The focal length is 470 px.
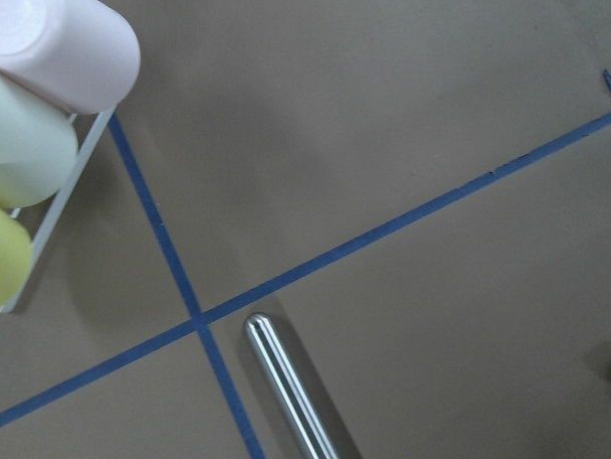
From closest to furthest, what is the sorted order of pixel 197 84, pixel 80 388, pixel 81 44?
1. pixel 81 44
2. pixel 80 388
3. pixel 197 84

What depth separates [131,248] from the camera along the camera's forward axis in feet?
1.22

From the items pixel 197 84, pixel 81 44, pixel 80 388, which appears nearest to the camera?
pixel 81 44

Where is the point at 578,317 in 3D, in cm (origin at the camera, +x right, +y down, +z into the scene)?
(21.6, 7.0, 37.0)

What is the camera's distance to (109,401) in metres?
0.35

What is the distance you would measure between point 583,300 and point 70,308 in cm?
40.4

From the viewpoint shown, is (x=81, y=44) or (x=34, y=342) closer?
(x=81, y=44)

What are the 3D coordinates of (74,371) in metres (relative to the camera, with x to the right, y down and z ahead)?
(-0.175, 0.108, 0.355)

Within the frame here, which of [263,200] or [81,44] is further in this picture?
[263,200]

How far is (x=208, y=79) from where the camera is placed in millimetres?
399

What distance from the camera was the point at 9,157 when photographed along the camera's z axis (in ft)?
0.85

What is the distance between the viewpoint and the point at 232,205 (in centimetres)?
38.1

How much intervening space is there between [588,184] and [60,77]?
0.40 metres

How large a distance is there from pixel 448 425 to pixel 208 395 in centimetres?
18.3

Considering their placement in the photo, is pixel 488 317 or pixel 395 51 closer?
pixel 488 317

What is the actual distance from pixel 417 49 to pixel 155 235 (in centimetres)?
27.3

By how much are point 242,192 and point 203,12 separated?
0.17 metres

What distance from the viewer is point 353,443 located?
34.9 cm

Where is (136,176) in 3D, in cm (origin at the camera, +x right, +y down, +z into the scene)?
(-13.9, -4.3, 38.2)

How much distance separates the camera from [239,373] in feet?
1.17

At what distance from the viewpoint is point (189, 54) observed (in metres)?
0.40

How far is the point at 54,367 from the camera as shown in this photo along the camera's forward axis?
0.35 metres

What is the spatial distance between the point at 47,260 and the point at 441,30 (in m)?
0.38
